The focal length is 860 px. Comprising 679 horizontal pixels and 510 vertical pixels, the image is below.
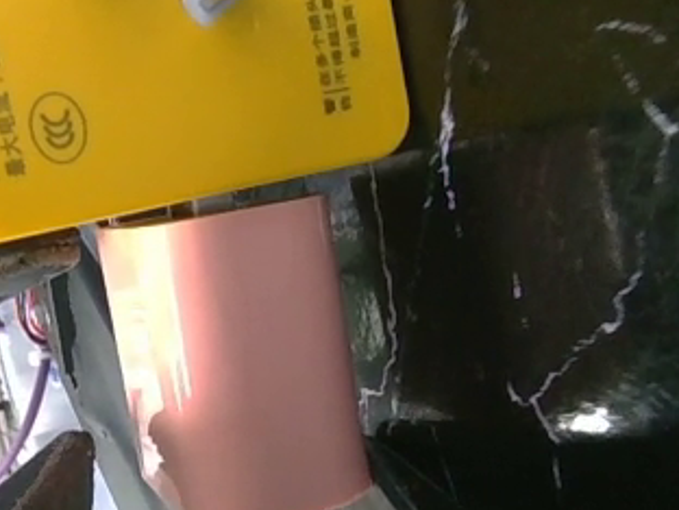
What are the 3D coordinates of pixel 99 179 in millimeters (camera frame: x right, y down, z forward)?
(-28, -9, 99)

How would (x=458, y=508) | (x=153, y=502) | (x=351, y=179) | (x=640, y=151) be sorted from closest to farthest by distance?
(x=640, y=151) → (x=458, y=508) → (x=351, y=179) → (x=153, y=502)

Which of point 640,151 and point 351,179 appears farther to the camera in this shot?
point 351,179

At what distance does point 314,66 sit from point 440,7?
0.054 feet

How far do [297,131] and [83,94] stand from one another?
27mm

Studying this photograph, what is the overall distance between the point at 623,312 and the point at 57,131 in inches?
2.55

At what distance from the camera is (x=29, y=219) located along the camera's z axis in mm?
97

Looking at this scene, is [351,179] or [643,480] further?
[351,179]

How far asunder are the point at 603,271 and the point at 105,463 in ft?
1.135

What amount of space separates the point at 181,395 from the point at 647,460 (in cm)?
5.6

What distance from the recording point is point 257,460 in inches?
4.29

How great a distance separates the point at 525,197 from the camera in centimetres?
9.9

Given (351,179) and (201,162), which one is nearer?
(201,162)

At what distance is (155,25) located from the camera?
0.333 feet

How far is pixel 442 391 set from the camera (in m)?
0.122

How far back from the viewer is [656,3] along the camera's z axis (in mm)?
79

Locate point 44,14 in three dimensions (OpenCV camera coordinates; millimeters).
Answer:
(-34, -27, 97)

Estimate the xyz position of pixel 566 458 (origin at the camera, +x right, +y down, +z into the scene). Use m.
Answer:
(0.026, 0.024, 0.102)

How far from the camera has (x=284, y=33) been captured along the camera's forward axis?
108 millimetres

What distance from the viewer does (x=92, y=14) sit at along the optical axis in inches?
3.89

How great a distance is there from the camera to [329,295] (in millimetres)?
114

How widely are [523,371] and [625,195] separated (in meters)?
0.028

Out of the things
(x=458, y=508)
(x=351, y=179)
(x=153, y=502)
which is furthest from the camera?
(x=153, y=502)
